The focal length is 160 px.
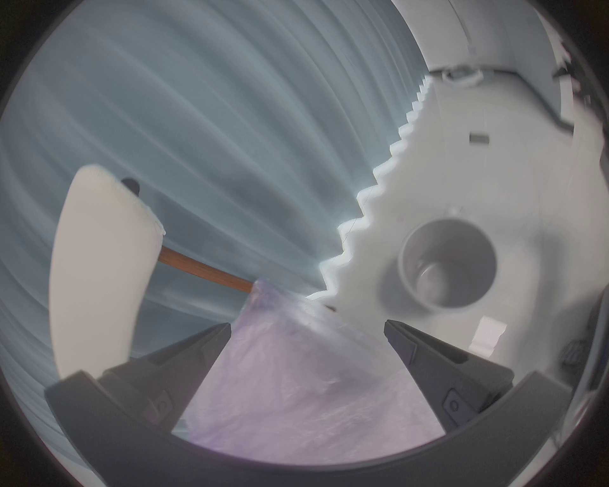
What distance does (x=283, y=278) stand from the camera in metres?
0.545

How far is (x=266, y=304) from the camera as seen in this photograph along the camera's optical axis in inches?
9.69

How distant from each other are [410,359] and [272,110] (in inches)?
22.05

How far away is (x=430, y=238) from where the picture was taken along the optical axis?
1.237 feet

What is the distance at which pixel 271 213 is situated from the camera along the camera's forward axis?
19.20 inches

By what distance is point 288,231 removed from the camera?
55.5 centimetres

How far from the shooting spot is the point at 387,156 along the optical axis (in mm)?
771

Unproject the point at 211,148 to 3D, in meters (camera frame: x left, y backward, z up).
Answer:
(0.215, -0.320, 0.223)

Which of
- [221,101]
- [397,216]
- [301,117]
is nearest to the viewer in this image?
[221,101]

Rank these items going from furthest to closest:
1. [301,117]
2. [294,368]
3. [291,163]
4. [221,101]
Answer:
[291,163] > [301,117] > [221,101] > [294,368]

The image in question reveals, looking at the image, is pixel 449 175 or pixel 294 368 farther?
pixel 449 175

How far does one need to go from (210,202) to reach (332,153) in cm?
50.3

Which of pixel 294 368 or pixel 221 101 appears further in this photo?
pixel 221 101

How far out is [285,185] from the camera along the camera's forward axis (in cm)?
45.9

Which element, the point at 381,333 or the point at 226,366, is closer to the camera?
the point at 226,366

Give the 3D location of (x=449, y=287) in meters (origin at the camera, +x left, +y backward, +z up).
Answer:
(-0.466, -0.409, -0.139)

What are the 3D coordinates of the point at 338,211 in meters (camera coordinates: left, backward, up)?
(-0.152, -0.699, 0.142)

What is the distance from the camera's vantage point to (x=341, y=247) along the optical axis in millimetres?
672

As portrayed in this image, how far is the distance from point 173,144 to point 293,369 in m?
0.506

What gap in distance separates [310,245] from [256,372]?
19.05 inches

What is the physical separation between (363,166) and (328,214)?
0.287m

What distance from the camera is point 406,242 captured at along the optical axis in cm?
36.1

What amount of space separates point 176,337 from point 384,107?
128.8 centimetres
